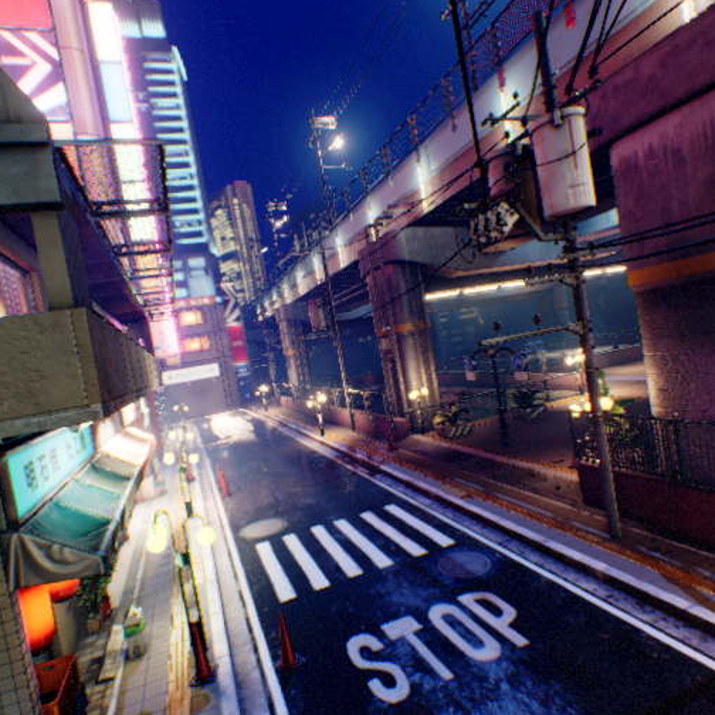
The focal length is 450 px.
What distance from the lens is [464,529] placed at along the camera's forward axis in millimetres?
10821

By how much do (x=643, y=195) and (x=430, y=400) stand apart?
41.9ft

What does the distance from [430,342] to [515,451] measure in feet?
23.4

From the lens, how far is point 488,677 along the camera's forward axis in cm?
617

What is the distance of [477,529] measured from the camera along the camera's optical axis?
421 inches

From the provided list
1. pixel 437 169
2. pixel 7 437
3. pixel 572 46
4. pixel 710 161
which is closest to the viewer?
pixel 7 437

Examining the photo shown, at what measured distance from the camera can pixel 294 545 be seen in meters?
11.3

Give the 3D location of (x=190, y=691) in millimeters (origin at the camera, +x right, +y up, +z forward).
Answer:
(-2412, -4821, 6261)

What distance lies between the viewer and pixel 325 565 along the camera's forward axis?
999 centimetres

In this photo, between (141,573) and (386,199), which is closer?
(141,573)

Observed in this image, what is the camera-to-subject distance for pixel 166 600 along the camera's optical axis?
29.4 feet

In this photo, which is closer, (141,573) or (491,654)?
(491,654)

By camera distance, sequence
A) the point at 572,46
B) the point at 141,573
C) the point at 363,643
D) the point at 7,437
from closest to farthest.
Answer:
the point at 7,437 → the point at 363,643 → the point at 141,573 → the point at 572,46

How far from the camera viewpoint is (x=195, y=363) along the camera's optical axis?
48.9 meters

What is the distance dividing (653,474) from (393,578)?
5.36m

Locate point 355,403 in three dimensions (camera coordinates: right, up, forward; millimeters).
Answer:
(-377, -5088, 49389)

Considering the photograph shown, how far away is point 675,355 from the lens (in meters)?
10.0

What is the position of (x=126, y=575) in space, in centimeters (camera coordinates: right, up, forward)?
(-556, -525, 1042)

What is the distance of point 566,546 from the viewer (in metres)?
8.96

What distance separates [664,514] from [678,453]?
133cm

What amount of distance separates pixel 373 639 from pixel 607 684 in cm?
324

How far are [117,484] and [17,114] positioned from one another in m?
5.84

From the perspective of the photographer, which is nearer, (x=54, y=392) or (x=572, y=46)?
(x=54, y=392)
